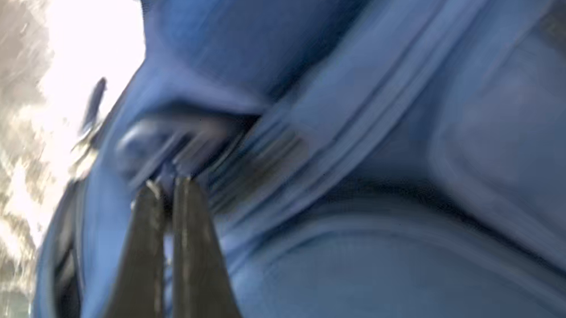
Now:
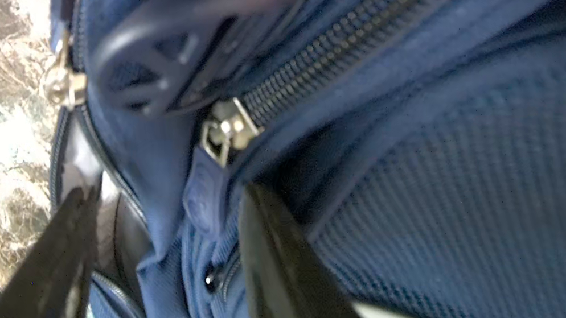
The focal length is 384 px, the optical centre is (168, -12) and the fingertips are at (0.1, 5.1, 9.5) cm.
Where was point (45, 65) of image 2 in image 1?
[59, 138]
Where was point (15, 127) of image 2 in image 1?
[12, 182]
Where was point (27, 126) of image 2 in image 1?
[22, 184]
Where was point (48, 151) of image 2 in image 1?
[37, 209]
